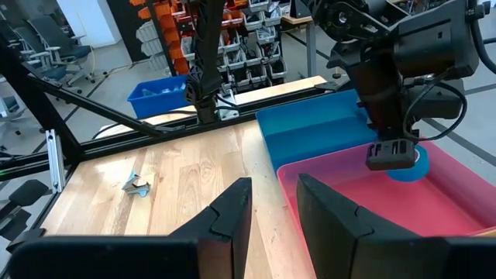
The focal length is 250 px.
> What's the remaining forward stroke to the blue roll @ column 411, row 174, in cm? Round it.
25 cm
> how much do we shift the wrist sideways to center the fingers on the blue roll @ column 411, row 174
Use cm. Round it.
24 cm to the right
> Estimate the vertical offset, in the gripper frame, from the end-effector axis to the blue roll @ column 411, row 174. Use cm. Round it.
13 cm down
